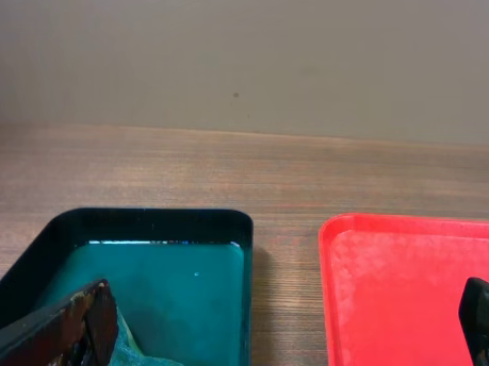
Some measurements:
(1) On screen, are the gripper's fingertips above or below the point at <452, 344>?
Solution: The gripper's fingertips appear above the point at <452, 344> in the photo.
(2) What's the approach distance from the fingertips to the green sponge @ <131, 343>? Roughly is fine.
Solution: The remaining forward travel before the fingers are even with the green sponge @ <131, 343> is 10 centimetres.
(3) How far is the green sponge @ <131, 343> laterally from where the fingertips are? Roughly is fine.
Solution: For the fingers to line up with the green sponge @ <131, 343>, the hand should shift 12 centimetres left.
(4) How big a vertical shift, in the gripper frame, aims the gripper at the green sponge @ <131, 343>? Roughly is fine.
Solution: The end-effector-frame vertical offset from the gripper line to the green sponge @ <131, 343> comes out to 15 centimetres down.
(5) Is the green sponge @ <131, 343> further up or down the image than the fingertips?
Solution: In the image, the green sponge @ <131, 343> appears further down.
